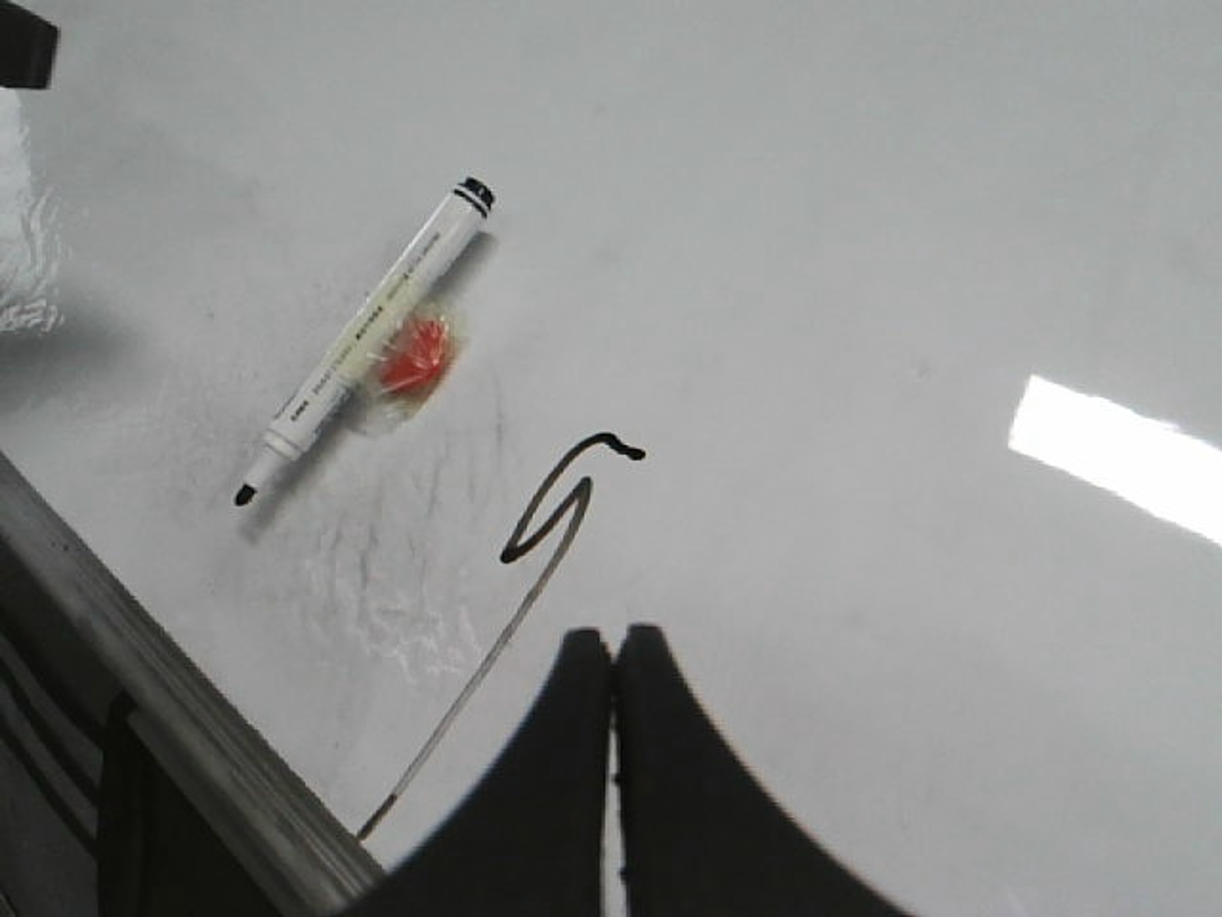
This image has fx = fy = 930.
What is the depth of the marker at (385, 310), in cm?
33.5
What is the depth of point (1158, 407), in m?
0.253
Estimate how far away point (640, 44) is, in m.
0.376
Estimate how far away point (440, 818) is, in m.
0.269
